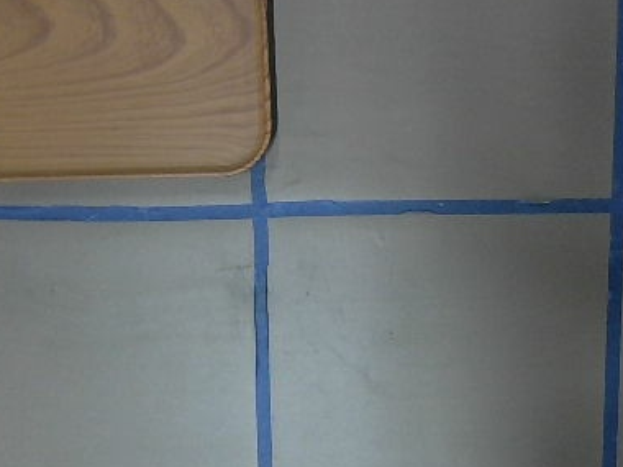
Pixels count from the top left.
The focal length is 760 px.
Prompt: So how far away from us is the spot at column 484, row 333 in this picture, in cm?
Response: 51.0 centimetres

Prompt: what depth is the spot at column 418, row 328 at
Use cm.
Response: 51.4 centimetres

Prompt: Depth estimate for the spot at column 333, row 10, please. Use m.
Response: 0.510 metres

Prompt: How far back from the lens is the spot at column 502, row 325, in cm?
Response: 50.8 centimetres

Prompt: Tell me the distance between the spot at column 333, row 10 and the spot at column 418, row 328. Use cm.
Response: 21.9 centimetres

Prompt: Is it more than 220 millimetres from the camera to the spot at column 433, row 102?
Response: Yes

